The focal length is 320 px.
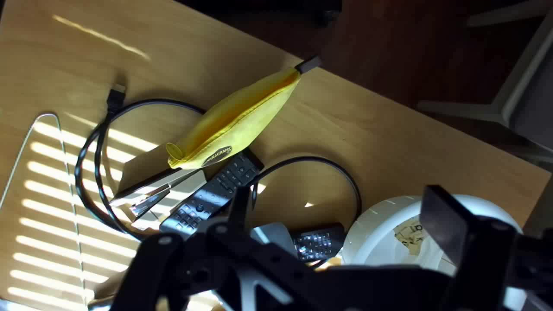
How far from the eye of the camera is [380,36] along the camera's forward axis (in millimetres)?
1225

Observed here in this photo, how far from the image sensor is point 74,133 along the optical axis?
453 millimetres

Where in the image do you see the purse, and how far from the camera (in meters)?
(242,116), 0.412 meters

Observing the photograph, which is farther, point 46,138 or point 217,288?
point 46,138

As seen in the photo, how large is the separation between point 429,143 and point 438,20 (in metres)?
0.95

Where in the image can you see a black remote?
[207,198]

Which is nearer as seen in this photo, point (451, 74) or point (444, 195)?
point (444, 195)

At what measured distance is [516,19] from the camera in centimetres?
103.5

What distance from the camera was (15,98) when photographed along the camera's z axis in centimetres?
43.2

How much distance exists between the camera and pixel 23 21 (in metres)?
0.41

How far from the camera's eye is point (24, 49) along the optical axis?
42.1 cm

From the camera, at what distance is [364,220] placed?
0.46 metres

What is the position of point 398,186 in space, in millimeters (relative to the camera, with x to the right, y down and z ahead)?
(206, 50, 546)

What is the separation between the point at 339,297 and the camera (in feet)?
0.24

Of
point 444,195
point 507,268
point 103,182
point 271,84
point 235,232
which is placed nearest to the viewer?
point 507,268

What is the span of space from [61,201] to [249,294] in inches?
19.20

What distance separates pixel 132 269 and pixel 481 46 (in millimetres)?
1552

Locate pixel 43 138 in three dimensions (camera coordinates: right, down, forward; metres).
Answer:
(-0.332, -0.026, 0.448)

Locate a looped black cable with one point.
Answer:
[157,101]

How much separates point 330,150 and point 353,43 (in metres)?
0.84

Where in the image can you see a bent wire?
(65, 146)
